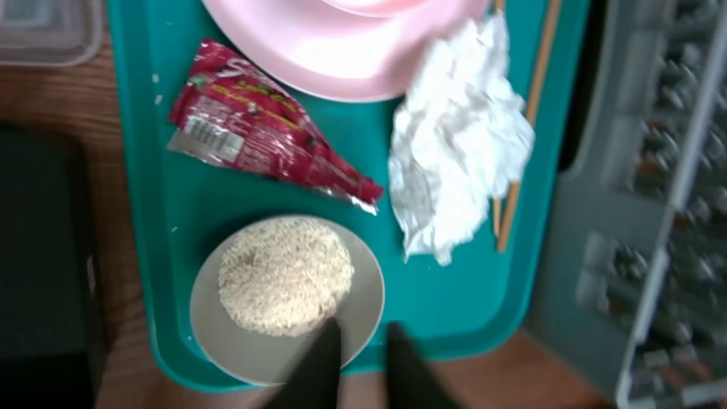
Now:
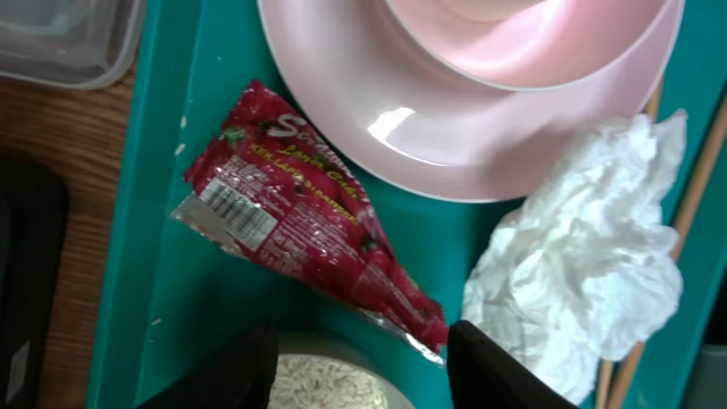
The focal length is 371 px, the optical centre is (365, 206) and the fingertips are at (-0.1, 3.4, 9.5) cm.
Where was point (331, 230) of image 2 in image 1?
[284, 138]
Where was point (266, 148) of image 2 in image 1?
[224, 86]
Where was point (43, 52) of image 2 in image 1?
[32, 41]
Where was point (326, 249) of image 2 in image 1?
[283, 152]
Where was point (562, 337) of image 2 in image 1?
[453, 182]
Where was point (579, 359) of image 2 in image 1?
[468, 196]
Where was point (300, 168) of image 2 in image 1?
[252, 97]
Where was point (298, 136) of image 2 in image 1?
[245, 74]
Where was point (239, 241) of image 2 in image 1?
[220, 157]
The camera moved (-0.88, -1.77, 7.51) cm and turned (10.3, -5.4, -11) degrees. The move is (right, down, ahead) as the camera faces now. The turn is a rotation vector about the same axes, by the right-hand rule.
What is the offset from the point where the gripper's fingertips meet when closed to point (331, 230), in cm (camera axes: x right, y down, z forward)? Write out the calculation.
Match in image 1: (284, 138)
Lens distortion: small
With the camera's turn undone = (284, 138) rotated by (-10.3, 5.4, 11) degrees = (329, 195)
Shift in y = 195 - 230 = -35 px
Pixels from centre = 195 - 206 = -11 px
Depth = (focal length * move down - pixels from centre * move ahead) / shift = (371 * (-1.77) - (-11) * 7.51) / (-35) = (-656.67 - (-82.61)) / (-35) = -574.06 / (-35) = 16.4 cm
Right of the camera = (x - centre x) * depth / focal length = (331 - 365) * 16.4 / 371 = -1.5 cm
Down from the camera = (y - centre y) * depth / focal length = (230 - 206) * 16.4 / 371 = 1.1 cm
Offset = (right, down, depth) - fingertips = (-1.5, 1.1, 16.4) - (-0.1, 3.4, 9.5) = (-1.4, -2.3, 6.9) cm
Between the fingers? no
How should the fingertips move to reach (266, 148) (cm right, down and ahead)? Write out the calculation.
Match in image 1: (224, 86)
Lens distortion: small
With the camera's turn undone = (224, 86) rotated by (-10.3, 5.4, 11) degrees = (285, 139)
Shift in x = 285 - 266 = 19 px
Pixels from centre = 285 - 365 = -80 px
Depth = (focal length * move right - pixels from centre * move ahead) / shift = (371 * (-0.88) - (-80) * 7.51) / 19 = (-326.48 - (-600.8)) / 19 = 274.32 / 19 = 14.4 cm
Right of the camera = (x - centre x) * depth / focal length = (266 - 365) * 14.4 / 371 = -3.8 cm
Down from the camera = (y - centre y) * depth / focal length = (148 - 206) * 14.4 / 371 = -2.3 cm
Offset = (right, down, depth) - fingertips = (-3.8, -2.3, 14.4) - (-0.1, 3.4, 9.5) = (-3.7, -5.7, 4.9) cm
Between the fingers? no
